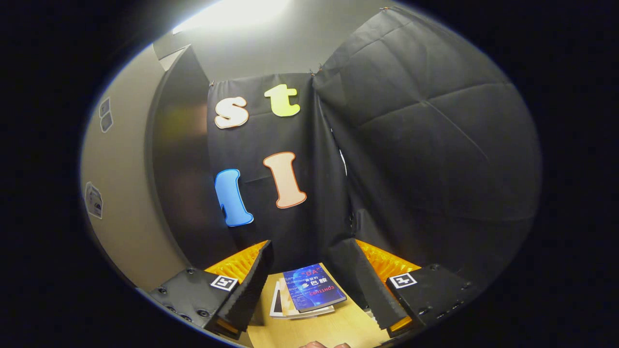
viewer distance to pixel (361,105):
528 mm.
farther from lens, pixel (195,210) or pixel (220,96):
Pixel (220,96).
measured depth of pixel (338,98):
652 mm.
pixel (345,141) depth:
744 mm.
closer one (pixel (323,179), pixel (426,181)):
Pixel (426,181).
est. distance pixel (338,98) to pixel (361,105):
175 mm.
3D dist pixel (426,181) to pixel (323,179):
543 mm.
